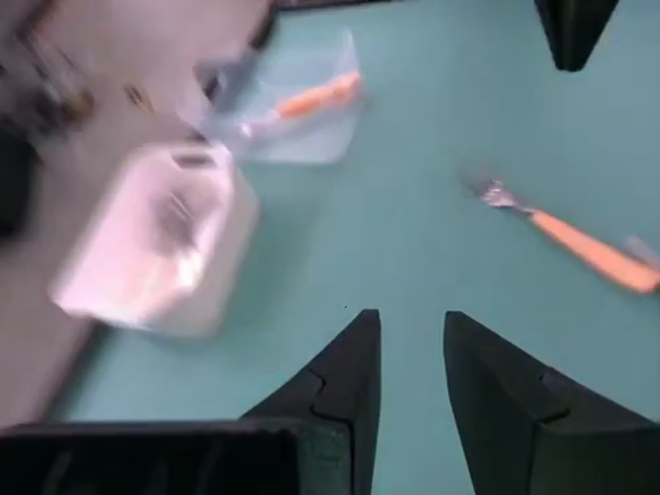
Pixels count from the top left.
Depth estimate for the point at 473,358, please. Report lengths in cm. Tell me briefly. Measured from the camera, the point at 473,358 is 8.0 cm away.
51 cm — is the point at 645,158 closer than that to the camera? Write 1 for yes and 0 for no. 1
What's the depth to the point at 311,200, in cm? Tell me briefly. The camera sees the point at 311,200 at a depth of 50.1 cm.
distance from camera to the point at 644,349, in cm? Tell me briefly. The range from the camera to the point at 644,349 is 30.0 cm.
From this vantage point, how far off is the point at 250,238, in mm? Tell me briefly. The point at 250,238 is at a depth of 505 mm.
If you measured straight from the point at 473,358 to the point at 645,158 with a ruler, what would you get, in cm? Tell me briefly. The real-world distance between the point at 473,358 and the point at 645,158 is approximately 40.0 cm.
